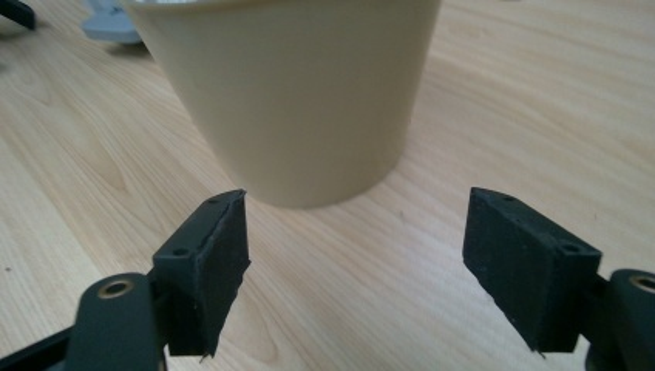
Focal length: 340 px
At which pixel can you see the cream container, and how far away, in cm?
(294, 93), 14 centimeters
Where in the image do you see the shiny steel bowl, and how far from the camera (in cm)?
no shiny steel bowl in this image
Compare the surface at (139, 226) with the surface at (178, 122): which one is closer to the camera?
the surface at (139, 226)
